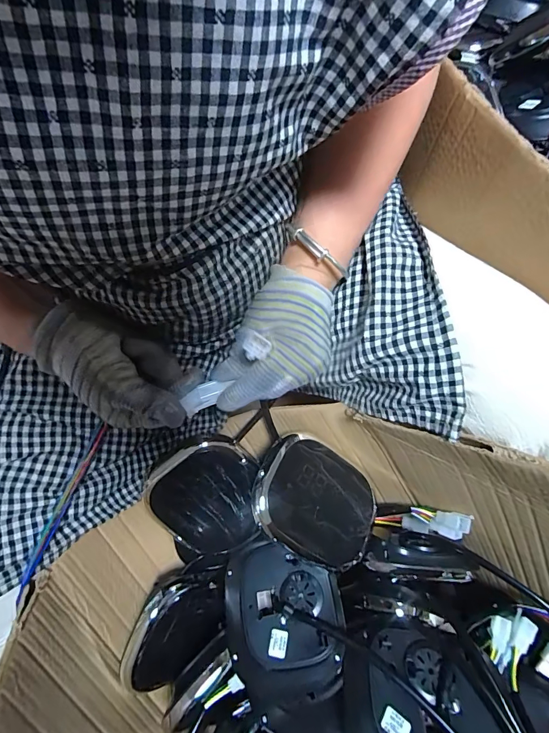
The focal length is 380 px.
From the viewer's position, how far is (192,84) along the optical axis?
16.8 cm

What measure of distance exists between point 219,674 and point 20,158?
1.543 ft

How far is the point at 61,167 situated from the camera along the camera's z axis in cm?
17.7

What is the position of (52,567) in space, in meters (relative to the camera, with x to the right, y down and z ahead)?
(-0.207, 0.187, 0.356)

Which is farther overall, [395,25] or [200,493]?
[200,493]

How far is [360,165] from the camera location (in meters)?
0.30

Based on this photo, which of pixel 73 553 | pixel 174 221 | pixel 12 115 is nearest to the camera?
pixel 12 115

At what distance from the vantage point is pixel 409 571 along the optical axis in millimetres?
395

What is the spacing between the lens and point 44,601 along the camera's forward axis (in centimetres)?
33.1

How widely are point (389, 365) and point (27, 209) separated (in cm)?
25.6

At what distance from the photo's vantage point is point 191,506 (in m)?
0.40

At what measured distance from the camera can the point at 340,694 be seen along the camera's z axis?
1.143 feet

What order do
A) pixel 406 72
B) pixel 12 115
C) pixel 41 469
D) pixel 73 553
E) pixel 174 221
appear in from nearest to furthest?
pixel 12 115, pixel 406 72, pixel 174 221, pixel 41 469, pixel 73 553

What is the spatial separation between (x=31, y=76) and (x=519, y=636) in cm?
54.7

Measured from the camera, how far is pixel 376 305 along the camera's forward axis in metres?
0.30

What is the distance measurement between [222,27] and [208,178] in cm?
6.5

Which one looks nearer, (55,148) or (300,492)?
(55,148)

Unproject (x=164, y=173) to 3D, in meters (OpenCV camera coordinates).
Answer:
(-0.056, -0.099, 0.195)

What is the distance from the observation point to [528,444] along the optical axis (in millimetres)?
268

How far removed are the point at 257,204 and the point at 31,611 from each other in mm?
376

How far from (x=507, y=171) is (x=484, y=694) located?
428 mm

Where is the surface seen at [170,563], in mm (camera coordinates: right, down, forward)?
(-130, 245, 475)

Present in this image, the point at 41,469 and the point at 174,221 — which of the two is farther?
the point at 41,469
